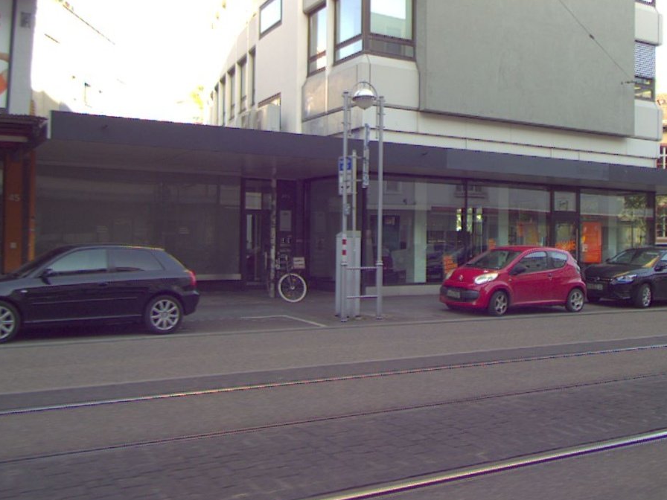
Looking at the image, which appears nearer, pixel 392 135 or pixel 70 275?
pixel 70 275

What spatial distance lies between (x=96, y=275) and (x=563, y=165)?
44.3 feet

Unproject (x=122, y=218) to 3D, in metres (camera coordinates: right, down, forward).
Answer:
(-5.32, -0.78, 18.43)

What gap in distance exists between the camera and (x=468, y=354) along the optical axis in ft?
28.9

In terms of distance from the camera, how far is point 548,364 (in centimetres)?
816

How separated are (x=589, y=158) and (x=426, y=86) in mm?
5195

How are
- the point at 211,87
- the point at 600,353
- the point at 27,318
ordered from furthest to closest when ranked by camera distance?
the point at 211,87 > the point at 27,318 > the point at 600,353

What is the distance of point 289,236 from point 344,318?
860 centimetres

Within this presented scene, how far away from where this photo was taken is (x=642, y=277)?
18.4 metres

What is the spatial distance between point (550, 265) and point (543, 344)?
24.0 feet

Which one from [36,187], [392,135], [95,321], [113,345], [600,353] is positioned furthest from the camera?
[392,135]

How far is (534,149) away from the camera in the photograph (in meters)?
22.5

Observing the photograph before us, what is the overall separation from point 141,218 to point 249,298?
13.3 feet

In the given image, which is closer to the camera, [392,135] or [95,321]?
[95,321]

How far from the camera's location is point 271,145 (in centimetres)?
1563

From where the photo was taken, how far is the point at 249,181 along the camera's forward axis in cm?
2537

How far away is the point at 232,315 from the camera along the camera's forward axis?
13716 mm

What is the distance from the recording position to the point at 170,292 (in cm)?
1216

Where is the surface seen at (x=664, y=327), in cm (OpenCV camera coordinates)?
(526, 119, 1171)

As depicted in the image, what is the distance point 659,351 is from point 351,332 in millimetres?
4384

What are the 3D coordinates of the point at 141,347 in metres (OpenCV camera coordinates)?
(-2.62, 1.27, 10.05)

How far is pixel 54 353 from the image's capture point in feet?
30.6

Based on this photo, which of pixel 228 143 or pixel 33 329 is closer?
pixel 33 329
